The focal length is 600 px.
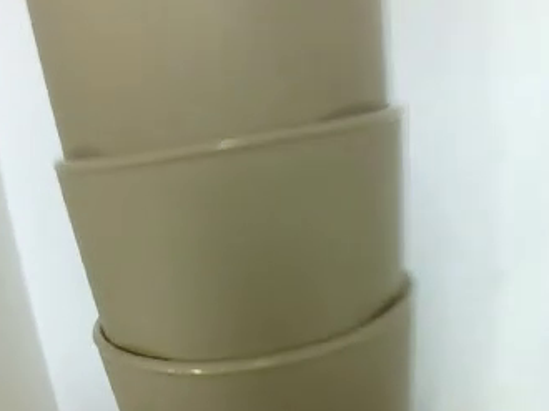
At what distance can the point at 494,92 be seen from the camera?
192mm

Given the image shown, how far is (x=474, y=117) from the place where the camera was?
194mm

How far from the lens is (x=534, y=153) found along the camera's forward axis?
19.6cm

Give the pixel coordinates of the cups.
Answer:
(240,320)

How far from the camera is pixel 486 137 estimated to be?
196 millimetres

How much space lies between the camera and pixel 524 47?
7.37 inches
